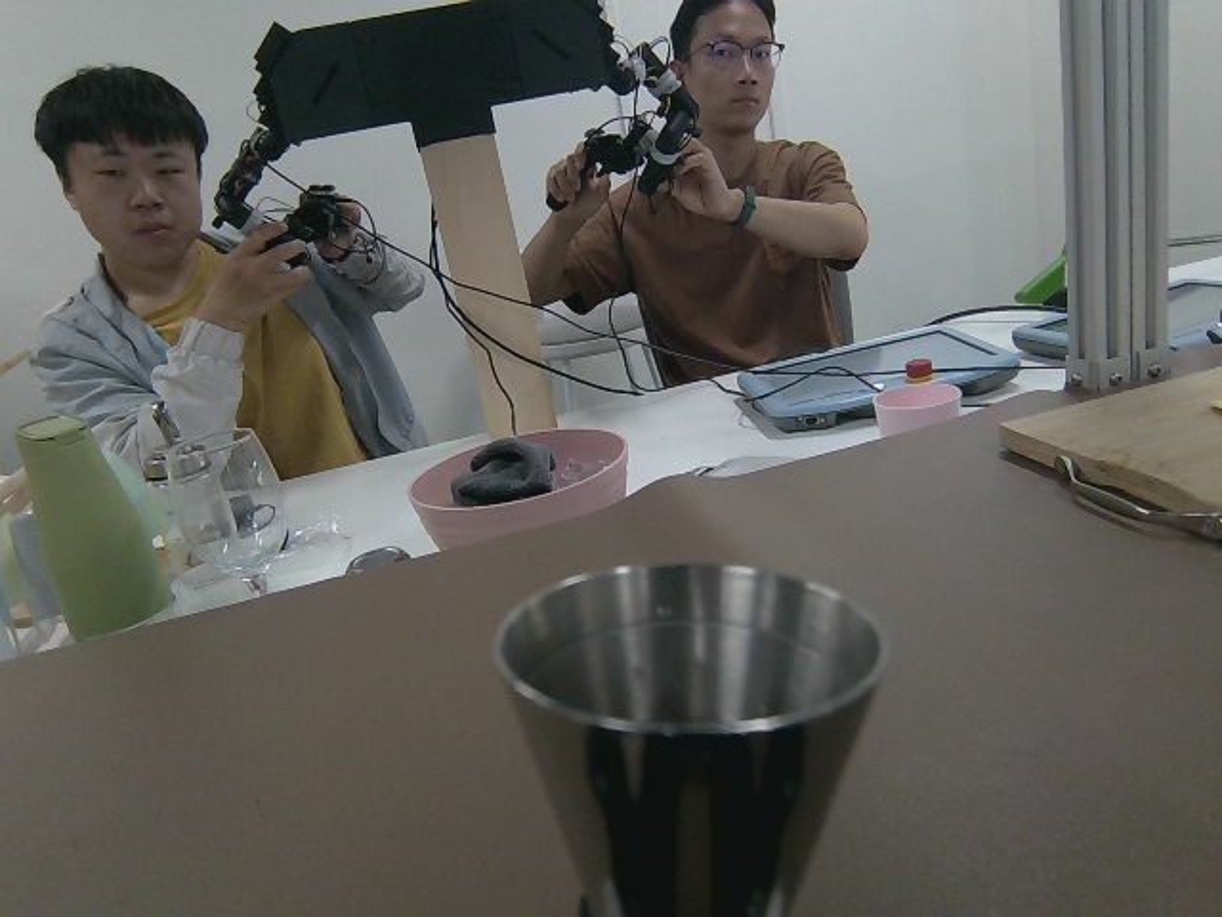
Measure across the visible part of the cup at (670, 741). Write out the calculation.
Actual size ≈ 6.9 cm
Edges: (527, 741), (852, 741)
Apparent size = 852 − 527 = 325 px
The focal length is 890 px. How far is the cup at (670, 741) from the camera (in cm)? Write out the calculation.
Distance = focal length × actual size / apparent size = 890 × 6.9 / 325 = 18.9 cm
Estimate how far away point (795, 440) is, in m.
1.002
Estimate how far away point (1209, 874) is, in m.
0.258
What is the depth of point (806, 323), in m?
1.638
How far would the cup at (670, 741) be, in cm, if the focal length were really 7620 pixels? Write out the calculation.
Distance = focal length × actual size / apparent size = 7620 × 6.9 / 325 = 161.8 cm
